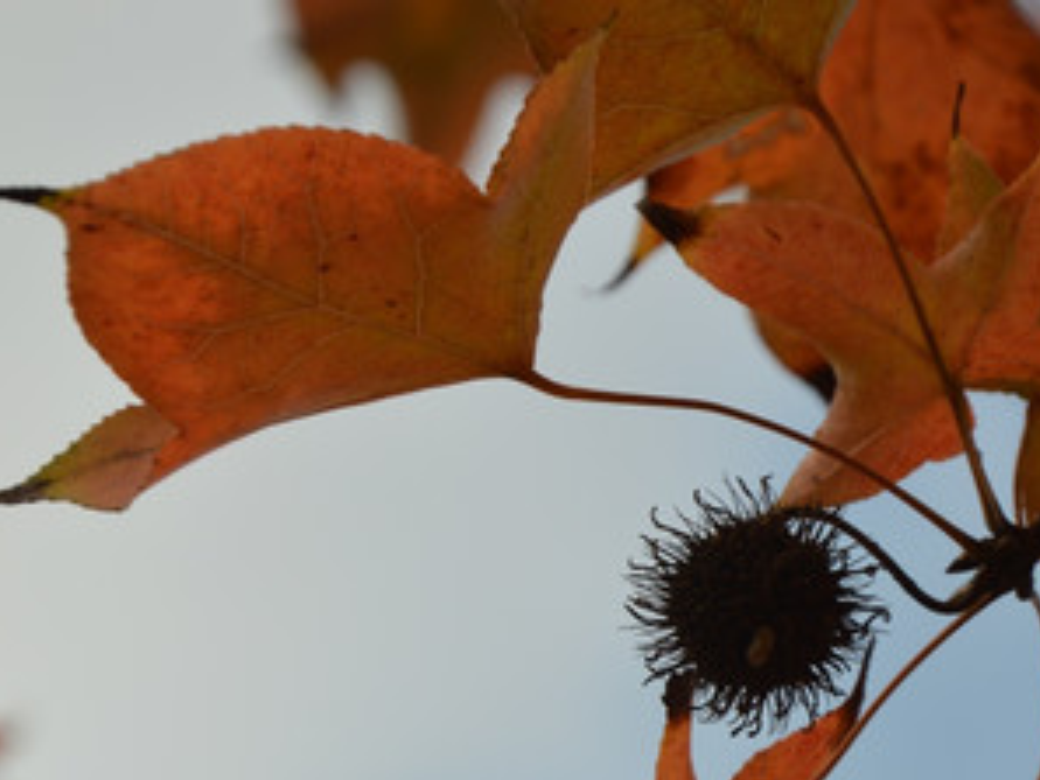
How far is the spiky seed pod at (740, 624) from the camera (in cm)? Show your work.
Opposite edges: (642, 534), (856, 671)
Real size ≈ 3.3 cm
Size in the image = √((856 - 642)² + (671 - 534)²) = 254 px
Focal length ≈ 6350 px
Distance = focal length · real size / size in the image = 6350 · 3.3 / 254 = 82.5 cm
